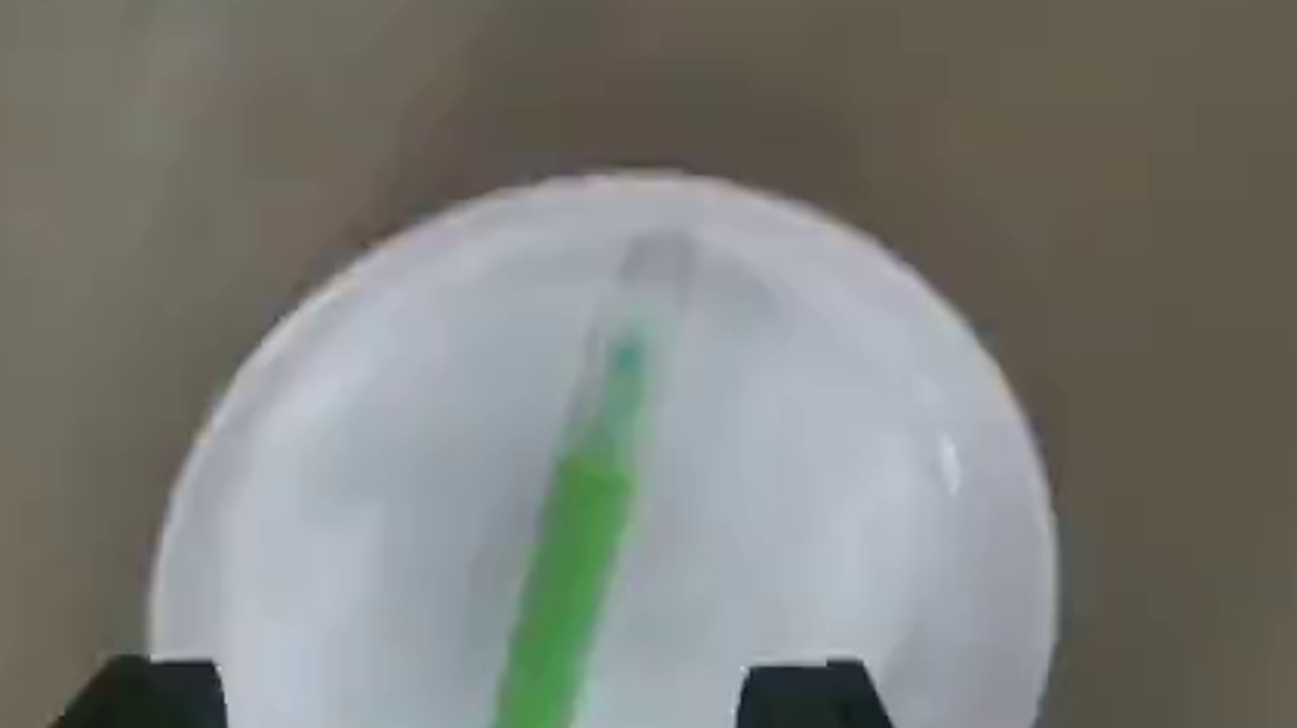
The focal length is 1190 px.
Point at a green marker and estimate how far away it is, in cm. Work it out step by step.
Pixel: (560, 637)
Edge pixels: (520, 597), (598, 616)
Size in pixels = √((598 − 520)² + (616 − 597)²) = 80 px
True size ≈ 1.7 cm
Distance from the camera = focal length × true size / size in pixels = 1190 × 1.7 / 80 = 25.3 cm
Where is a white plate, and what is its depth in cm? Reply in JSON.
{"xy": [895, 453], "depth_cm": 24.5}
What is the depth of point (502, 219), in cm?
22.7
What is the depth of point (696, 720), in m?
0.255
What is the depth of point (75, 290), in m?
0.229
